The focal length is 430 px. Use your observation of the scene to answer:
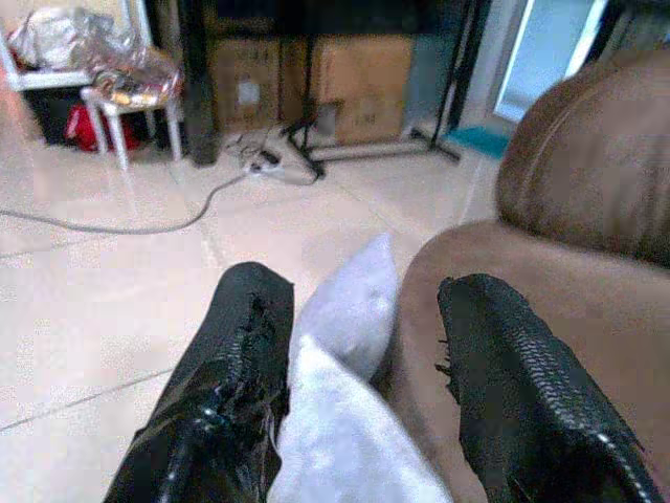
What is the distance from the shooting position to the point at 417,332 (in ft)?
1.697

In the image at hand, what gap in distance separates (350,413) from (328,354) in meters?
0.087

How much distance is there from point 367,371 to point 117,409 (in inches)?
22.24

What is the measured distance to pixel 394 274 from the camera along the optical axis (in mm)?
617

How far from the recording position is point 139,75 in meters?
1.420

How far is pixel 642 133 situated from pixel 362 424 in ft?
1.877

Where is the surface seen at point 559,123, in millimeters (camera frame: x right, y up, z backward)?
(331, 188, -629)

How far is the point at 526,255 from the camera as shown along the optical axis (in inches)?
24.40

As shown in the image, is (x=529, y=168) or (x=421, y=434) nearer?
(x=421, y=434)

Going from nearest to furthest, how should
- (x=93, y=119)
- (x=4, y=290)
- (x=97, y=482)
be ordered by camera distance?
(x=97, y=482) → (x=4, y=290) → (x=93, y=119)

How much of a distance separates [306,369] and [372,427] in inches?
3.76

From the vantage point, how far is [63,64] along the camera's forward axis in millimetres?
1625

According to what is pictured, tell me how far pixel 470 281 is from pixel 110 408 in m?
0.902

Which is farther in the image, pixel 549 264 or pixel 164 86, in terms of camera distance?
pixel 164 86

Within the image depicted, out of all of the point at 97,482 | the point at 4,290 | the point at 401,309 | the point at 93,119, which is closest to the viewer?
the point at 401,309

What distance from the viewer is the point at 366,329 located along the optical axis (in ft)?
1.687

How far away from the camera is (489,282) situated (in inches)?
3.51

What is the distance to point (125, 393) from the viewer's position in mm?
834

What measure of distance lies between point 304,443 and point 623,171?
0.589 m

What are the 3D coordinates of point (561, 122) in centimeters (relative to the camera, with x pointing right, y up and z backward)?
(33.3, 18.9, -62.8)

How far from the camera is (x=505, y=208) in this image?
2.339 feet

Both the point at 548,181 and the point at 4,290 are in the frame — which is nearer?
the point at 548,181

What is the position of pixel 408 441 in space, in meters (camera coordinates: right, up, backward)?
(0.066, -0.176, -0.390)
